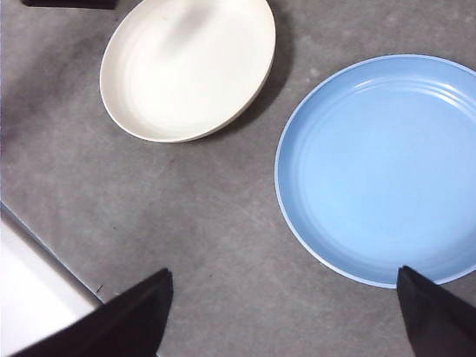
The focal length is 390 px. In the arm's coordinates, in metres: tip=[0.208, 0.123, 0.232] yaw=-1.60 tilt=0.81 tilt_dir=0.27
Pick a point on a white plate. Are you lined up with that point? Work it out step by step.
White plate: at (188, 57)
Going straight down, the gripper lands at: (362, 323)
Offset right in the image ~ -0.170 m
Offset up in the image ~ 0.279 m
Image right, in the arm's axes = (cos(yaw), sin(yaw)) = (cos(-1.60), sin(-1.60)) = (-0.029, -1.000)
Image up, in the arm's axes = (-sin(yaw), cos(yaw)) = (1.000, -0.029)
Move = offset right * image right + offset up * image up = -0.170 * (-0.029, -1.000) + 0.279 * (1.000, -0.029) = (0.284, 0.162) m
Goal = tip + move = (0.208, 0.123) + (0.284, 0.162) = (0.492, 0.285) m
Length of the move = sqrt(0.284**2 + 0.162**2) = 0.327 m
Lined up (within 0.02 m)? 0.327 >= 0.02, so no
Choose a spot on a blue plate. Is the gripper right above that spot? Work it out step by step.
Blue plate: at (406, 163)
Going straight down, the gripper lands at: (362, 323)
Offset right in the image ~ 0.046 m
Offset up in the image ~ 0.127 m
Image right, in the arm's axes = (cos(yaw), sin(yaw)) = (cos(-1.60), sin(-1.60)) = (-0.029, -1.000)
Image up, in the arm's axes = (-sin(yaw), cos(yaw)) = (1.000, -0.029)
Move = offset right * image right + offset up * image up = 0.046 * (-0.029, -1.000) + 0.127 * (1.000, -0.029) = (0.126, -0.050) m
Goal = tip + move = (0.208, 0.123) + (0.126, -0.050) = (0.334, 0.073) m
Length of the move = sqrt(0.126**2 + (-0.050)**2) = 0.136 m
Lined up (within 0.02 m)? 0.136 >= 0.02, so no
